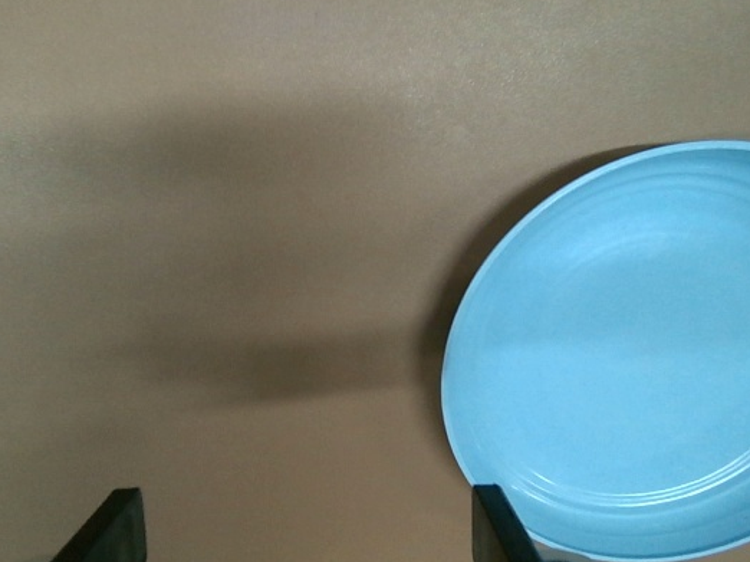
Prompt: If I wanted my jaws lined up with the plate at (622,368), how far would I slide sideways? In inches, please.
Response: 5.5 to the right

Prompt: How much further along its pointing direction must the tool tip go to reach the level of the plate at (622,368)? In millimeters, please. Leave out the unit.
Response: 92

